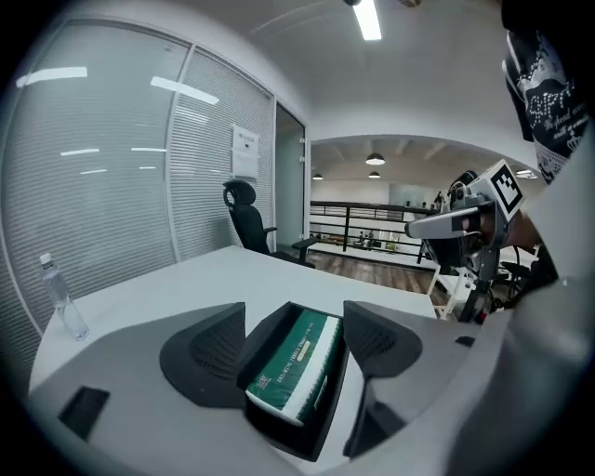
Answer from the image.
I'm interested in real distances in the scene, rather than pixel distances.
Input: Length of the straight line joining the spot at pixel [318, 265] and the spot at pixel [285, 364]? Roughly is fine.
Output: The spot at pixel [318, 265] and the spot at pixel [285, 364] are 2.2m apart.
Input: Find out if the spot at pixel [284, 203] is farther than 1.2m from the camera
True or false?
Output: true
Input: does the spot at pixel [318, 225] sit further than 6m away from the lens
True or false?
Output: false
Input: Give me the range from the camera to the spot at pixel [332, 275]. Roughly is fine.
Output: Looking through the camera, the spot at pixel [332, 275] is about 0.5m away.
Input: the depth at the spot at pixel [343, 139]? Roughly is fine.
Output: The z-distance from the camera to the spot at pixel [343, 139] is 2.1m.
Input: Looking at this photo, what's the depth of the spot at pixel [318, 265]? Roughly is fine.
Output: The picture puts the spot at pixel [318, 265] at a depth of 2.3m.
